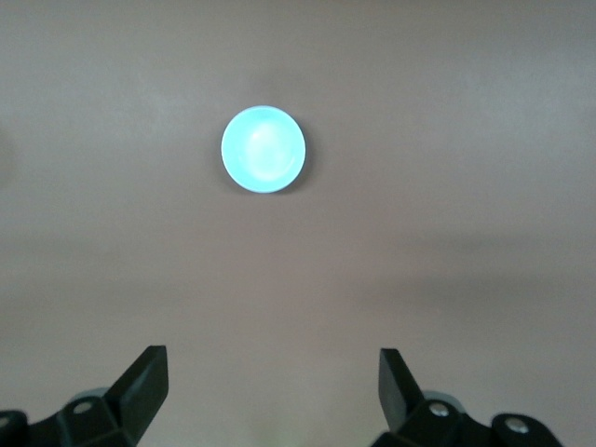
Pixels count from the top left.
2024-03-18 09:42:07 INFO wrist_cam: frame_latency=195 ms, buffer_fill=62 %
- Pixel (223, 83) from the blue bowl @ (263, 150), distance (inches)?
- 4.5 inches
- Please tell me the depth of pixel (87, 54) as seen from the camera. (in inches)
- 21.0 inches
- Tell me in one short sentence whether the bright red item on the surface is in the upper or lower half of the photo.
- The item is light blue rather than red, and it is in the upper half of the photo.
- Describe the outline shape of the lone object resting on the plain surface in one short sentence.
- The object has a round outline.
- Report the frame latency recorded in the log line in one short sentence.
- The recorded frame latency is 195 ms.
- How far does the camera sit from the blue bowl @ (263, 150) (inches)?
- 21.5 inches
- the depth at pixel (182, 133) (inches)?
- 21.7 inches
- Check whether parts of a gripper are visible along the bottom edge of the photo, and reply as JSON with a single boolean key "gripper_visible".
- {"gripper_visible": true}
